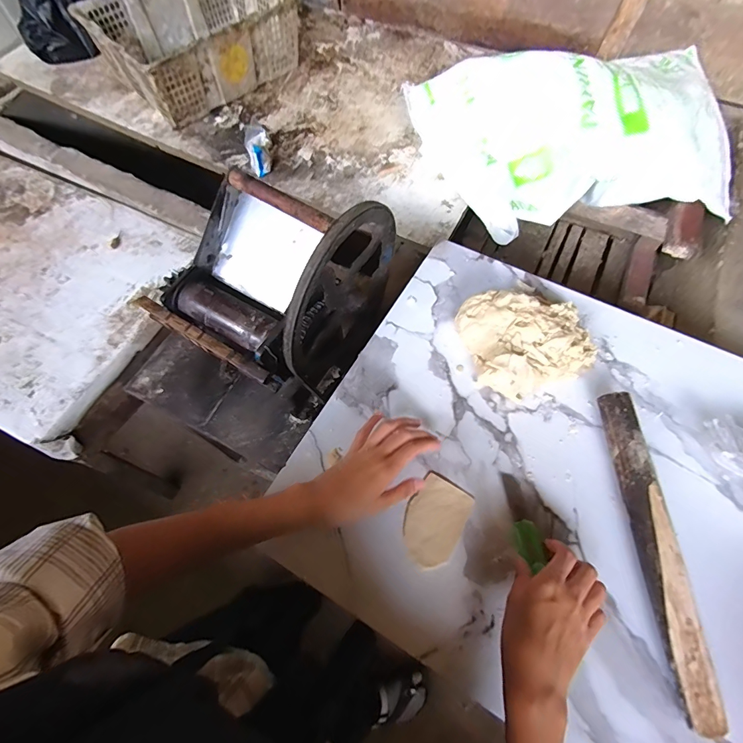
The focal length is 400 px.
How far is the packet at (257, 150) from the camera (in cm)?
97.1
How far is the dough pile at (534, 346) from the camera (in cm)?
50.3
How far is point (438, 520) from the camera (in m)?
0.428
